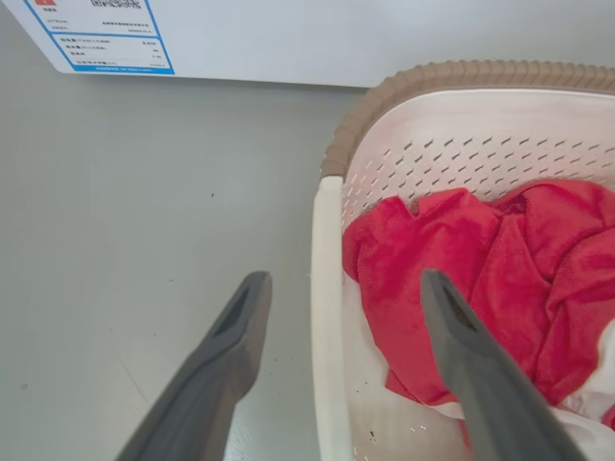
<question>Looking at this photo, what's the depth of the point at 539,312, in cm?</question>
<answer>I'd estimate 23 cm.</answer>
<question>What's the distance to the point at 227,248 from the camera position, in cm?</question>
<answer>Estimated at 33 cm.</answer>
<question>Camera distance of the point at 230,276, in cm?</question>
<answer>The point at 230,276 sits about 32 cm away.</answer>
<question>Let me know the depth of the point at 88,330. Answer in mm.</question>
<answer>302 mm, roughly.</answer>
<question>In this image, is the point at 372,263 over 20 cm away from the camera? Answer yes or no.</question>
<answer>Yes</answer>
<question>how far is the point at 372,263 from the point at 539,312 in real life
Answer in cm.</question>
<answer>About 12 cm, straight-line.</answer>
